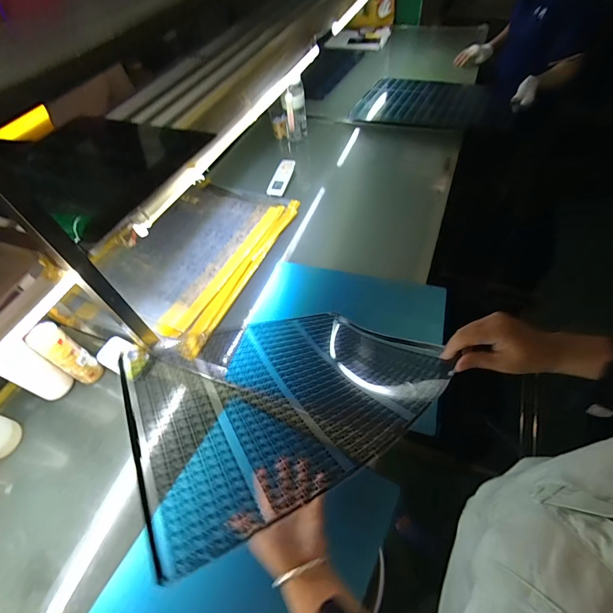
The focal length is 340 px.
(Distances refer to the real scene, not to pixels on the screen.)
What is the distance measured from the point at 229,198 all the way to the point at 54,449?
775mm

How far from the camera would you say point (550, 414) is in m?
0.439

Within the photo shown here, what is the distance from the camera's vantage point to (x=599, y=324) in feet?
2.589

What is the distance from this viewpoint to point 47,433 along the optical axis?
70.0 centimetres

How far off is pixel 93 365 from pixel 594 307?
1103 mm

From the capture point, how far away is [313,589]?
0.377m

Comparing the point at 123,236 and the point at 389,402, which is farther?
the point at 123,236

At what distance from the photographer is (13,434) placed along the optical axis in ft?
2.104

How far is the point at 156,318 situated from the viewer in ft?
2.629

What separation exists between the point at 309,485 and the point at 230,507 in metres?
0.087

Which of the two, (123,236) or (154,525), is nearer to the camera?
(154,525)

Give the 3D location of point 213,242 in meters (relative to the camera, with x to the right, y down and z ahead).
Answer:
(-0.256, -0.177, 0.932)

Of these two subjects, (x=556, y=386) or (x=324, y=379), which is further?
(x=324, y=379)

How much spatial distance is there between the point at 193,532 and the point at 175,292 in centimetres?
60.2

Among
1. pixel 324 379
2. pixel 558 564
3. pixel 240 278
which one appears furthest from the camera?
pixel 240 278

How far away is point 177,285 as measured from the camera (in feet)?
2.776

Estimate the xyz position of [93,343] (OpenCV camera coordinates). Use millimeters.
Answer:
(-476, 83, 757)

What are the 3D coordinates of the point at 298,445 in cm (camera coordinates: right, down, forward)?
(-1.1, 17.7, 43.3)

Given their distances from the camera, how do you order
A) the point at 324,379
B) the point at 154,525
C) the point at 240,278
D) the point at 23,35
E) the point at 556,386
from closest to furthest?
1. the point at 154,525
2. the point at 556,386
3. the point at 324,379
4. the point at 240,278
5. the point at 23,35

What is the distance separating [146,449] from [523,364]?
46.8 cm

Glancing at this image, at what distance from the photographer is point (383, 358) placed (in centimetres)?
56.3

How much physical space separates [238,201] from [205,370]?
0.647 meters

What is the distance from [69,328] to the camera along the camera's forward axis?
2.553 feet
